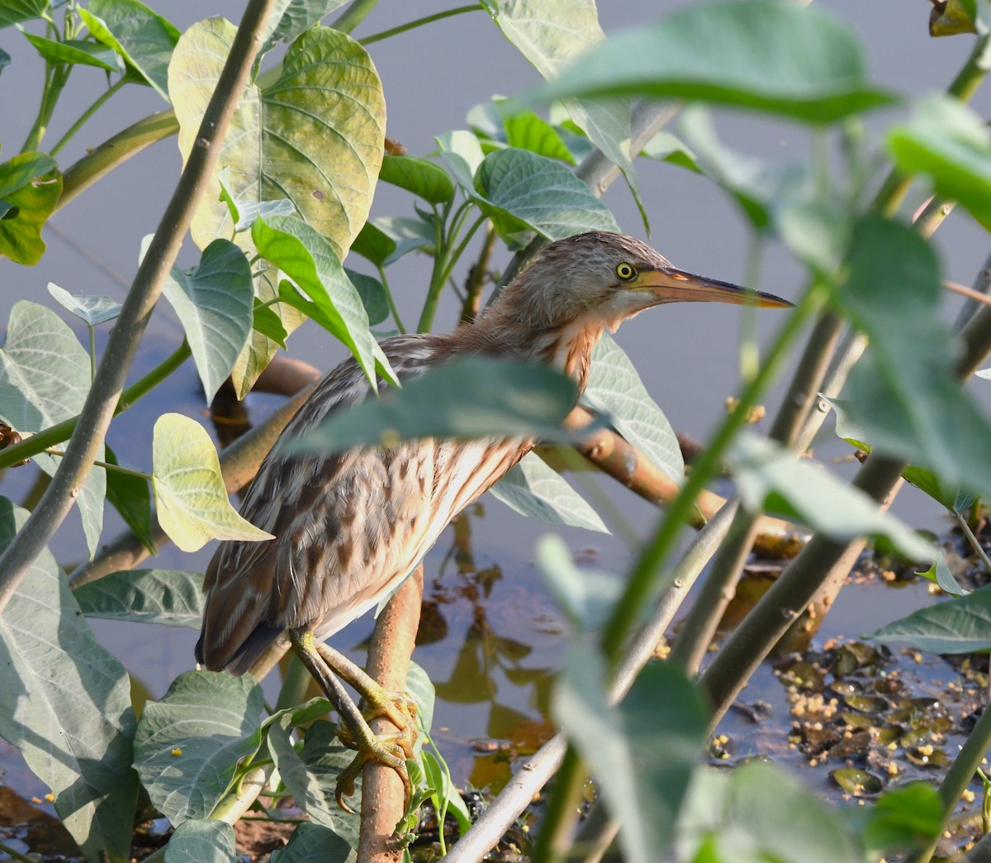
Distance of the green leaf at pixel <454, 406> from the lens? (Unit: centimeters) About 54.9 cm
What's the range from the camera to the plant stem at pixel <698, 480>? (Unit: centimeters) About 55.1 cm
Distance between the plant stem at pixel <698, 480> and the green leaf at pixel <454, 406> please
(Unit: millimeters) About 82 mm
